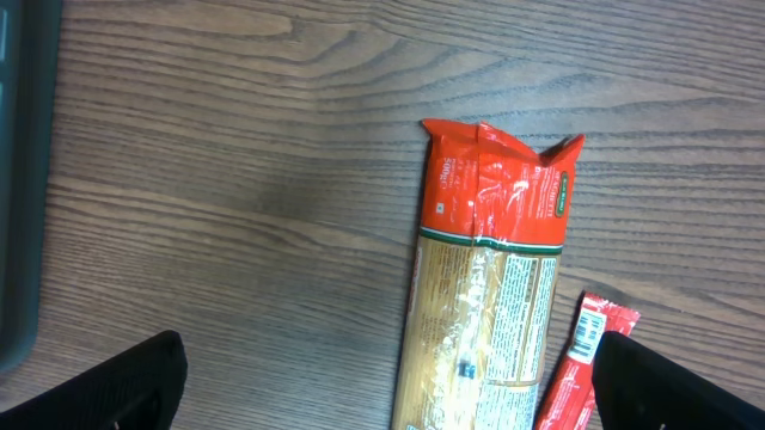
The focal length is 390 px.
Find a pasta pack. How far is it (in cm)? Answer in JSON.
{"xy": [497, 185], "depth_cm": 20.7}
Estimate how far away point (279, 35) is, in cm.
23.5
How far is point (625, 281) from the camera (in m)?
0.25
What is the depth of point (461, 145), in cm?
21.4
